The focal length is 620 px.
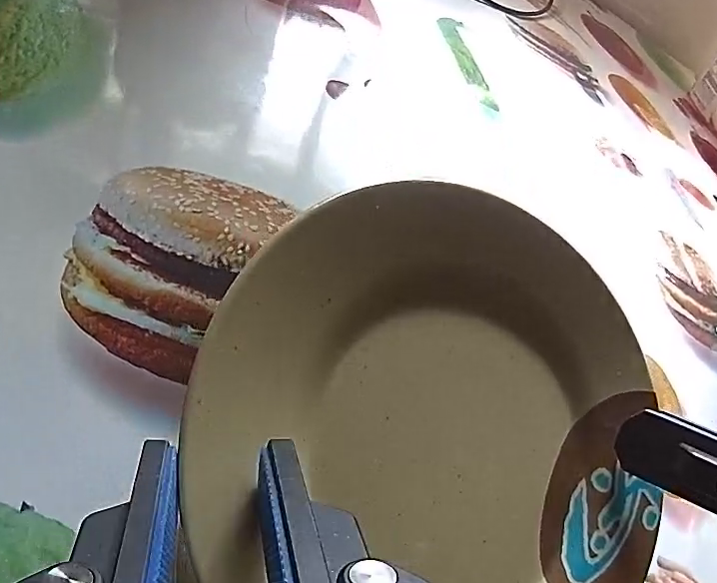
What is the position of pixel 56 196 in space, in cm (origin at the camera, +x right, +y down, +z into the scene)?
(-10.0, -3.3, 18.6)

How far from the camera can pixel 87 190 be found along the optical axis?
0.634ft

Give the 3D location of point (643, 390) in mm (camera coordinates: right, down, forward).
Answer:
(93, 30, 180)

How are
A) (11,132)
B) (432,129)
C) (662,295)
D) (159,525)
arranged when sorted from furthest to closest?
1. (662,295)
2. (432,129)
3. (11,132)
4. (159,525)

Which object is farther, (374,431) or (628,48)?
(628,48)

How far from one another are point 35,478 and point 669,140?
1.728ft

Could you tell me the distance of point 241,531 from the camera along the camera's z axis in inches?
4.50

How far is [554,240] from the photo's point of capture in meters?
0.179

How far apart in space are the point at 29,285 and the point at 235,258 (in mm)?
70

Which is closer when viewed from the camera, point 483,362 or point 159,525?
point 159,525

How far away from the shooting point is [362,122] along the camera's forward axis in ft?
0.913

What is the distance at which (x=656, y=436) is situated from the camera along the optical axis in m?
0.160

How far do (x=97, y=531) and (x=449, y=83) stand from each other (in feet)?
1.021

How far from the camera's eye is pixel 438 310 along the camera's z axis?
167 mm

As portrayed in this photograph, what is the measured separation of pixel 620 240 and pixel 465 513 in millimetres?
241

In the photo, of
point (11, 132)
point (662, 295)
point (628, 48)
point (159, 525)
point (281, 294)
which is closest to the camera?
point (159, 525)

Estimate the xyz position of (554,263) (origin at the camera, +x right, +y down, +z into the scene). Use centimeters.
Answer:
(6.0, -0.9, 17.9)

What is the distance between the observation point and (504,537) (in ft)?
0.498

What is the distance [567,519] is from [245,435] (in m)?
0.099

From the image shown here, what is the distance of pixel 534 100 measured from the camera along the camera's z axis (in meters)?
0.376

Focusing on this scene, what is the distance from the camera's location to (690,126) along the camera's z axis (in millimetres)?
543

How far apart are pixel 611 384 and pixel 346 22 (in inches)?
9.57

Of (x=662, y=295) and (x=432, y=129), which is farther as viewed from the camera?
(x=662, y=295)
